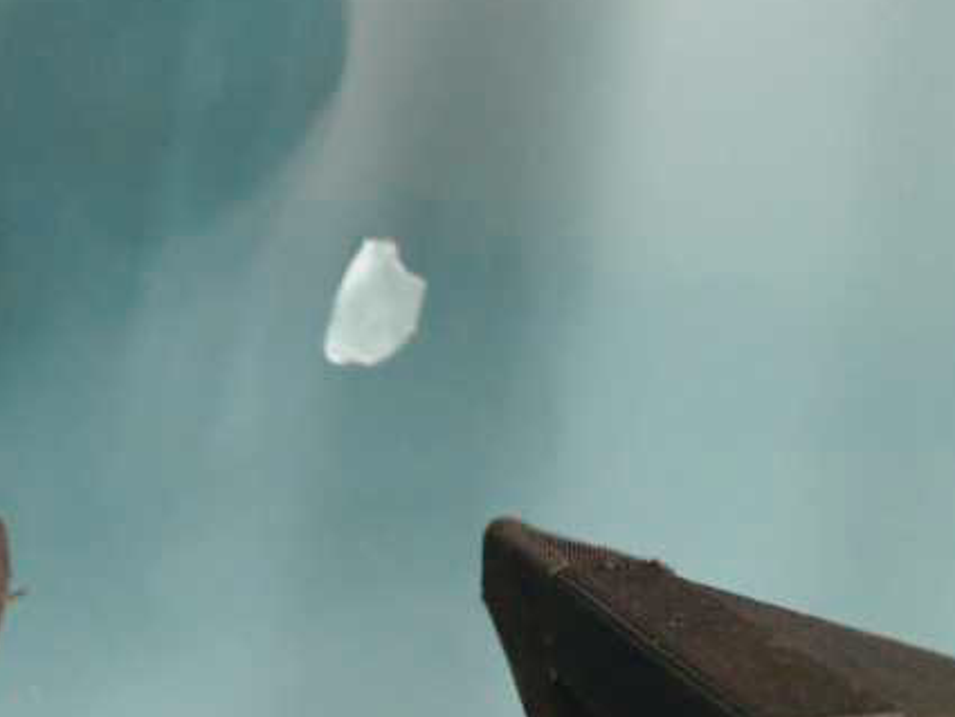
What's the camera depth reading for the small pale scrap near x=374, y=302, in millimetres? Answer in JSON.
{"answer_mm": 200}
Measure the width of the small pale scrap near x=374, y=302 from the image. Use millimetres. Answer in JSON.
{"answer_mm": 12}
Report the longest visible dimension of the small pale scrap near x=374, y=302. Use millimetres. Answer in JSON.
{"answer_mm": 18}
